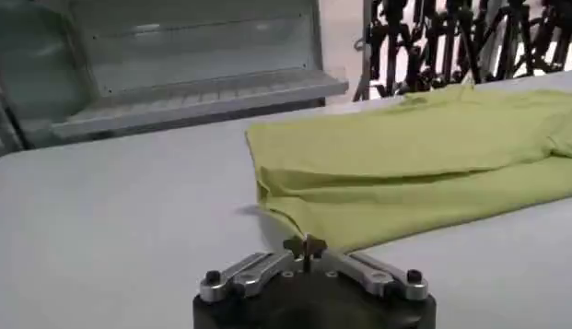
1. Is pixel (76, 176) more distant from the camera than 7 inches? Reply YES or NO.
YES
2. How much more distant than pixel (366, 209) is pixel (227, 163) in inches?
4.4 inches
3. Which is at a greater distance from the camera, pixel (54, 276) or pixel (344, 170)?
Pixel (344, 170)
